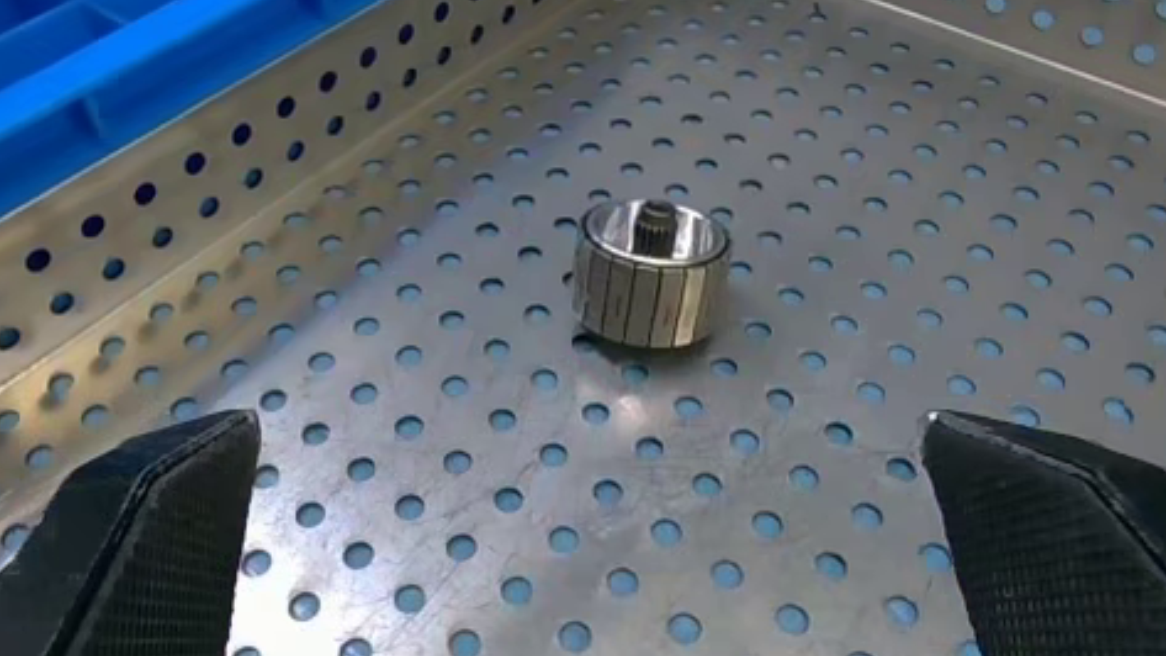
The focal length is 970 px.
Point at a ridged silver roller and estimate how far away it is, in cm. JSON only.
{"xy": [649, 255], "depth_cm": 22.8}
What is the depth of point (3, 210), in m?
0.22
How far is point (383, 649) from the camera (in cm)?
19.3
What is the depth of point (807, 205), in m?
0.27
